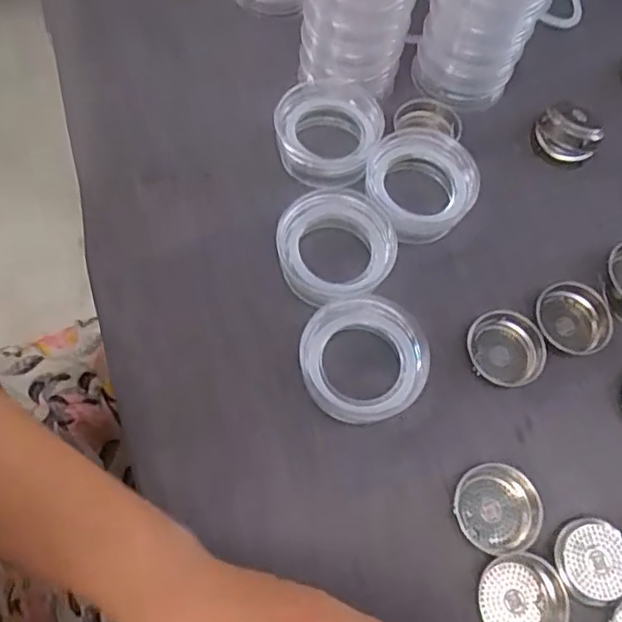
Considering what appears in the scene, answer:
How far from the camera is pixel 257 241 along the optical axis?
382mm

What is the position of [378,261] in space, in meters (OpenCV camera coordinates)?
(0.040, -0.029, 0.373)

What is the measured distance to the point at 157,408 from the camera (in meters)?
0.35

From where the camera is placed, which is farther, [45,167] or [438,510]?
[45,167]

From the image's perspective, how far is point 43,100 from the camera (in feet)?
3.98

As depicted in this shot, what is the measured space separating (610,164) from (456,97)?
0.12m

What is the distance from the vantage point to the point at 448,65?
0.44m

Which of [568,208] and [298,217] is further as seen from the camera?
[568,208]

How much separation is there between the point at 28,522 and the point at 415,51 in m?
0.40

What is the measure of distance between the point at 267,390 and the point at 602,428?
0.19 metres

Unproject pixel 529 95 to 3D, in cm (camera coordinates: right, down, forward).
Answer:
(16.0, -15.8, 46.2)

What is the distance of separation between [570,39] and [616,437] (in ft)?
1.00

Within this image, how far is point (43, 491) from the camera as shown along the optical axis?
27.3cm

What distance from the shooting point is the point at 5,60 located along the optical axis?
126.9cm

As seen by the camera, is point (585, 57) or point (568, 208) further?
point (585, 57)

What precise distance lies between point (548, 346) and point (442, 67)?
0.686ft

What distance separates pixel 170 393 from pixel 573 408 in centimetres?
23.0

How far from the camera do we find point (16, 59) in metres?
1.25

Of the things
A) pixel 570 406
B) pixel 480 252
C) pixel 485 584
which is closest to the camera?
pixel 485 584

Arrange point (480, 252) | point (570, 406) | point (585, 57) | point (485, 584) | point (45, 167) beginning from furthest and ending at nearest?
point (45, 167)
point (585, 57)
point (480, 252)
point (570, 406)
point (485, 584)

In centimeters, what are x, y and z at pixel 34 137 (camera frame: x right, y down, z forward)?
(-53.2, -33.5, 121.8)

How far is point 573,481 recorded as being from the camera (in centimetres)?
35.6

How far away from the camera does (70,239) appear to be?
1196mm
